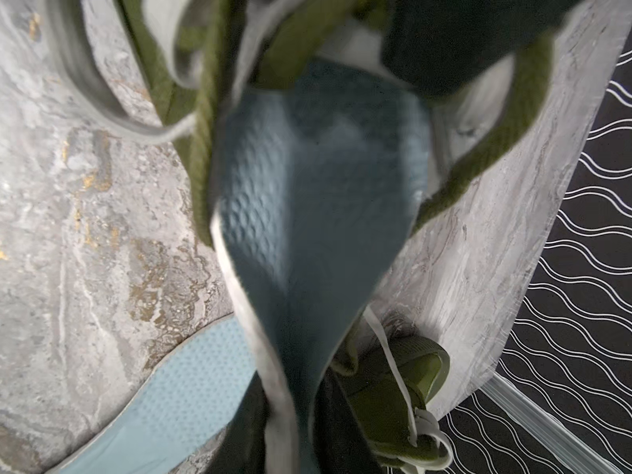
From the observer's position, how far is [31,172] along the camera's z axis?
9.8cm

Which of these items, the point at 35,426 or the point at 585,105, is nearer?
the point at 35,426

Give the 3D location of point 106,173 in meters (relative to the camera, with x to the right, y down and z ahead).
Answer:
(-0.095, -0.027, 0.112)

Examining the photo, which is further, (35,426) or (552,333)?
(552,333)

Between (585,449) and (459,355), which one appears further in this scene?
(585,449)

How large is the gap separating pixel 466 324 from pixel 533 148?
240mm

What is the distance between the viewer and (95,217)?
0.12 metres

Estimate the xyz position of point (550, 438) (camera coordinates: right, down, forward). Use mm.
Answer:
(455, 366, 564)

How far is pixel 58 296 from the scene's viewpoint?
0.12 meters

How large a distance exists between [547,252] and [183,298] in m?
0.57

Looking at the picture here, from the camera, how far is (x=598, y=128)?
1.211ft

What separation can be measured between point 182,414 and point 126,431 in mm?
35

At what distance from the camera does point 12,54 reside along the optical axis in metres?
0.08

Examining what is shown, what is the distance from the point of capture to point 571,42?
0.861ft

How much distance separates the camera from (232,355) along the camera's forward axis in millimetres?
189

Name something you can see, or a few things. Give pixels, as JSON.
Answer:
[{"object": "insole", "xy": [310, 184]}]

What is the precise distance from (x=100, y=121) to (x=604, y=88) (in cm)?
50.4

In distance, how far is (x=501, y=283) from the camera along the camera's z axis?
1.400ft
